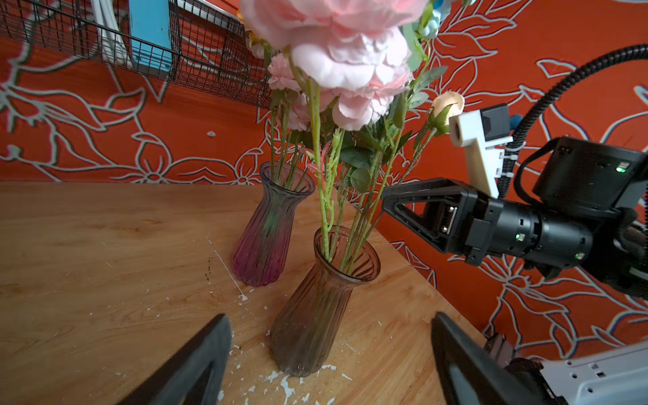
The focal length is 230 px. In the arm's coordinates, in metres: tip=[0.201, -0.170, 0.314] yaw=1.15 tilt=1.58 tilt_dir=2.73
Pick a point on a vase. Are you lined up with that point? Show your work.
Vase: pixel (260, 255)
Where the gripper would land, going straight down: below the image
Gap right in the image ≈ -0.041 m
Gap up in the image ≈ 0.273 m
Image right, in the arm's axes = (cos(yaw), sin(yaw)) = (cos(1.15), sin(1.15)) = (0.408, 0.913)
Image up, in the arm's axes = (-sin(yaw), cos(yaw)) = (-0.913, 0.408)
Move = gap right × image right + gap up × image up = -0.041 × (0.408, 0.913) + 0.273 × (-0.913, 0.408) = (-0.266, 0.074) m
Target = tip + move = (0.201, -0.170) + (-0.266, 0.074) = (-0.065, -0.096) m
Distance to move = √((-0.266)² + 0.074²) = 0.276 m
Lined up (within 0.02 m)? 0.276 ≥ 0.02, so no
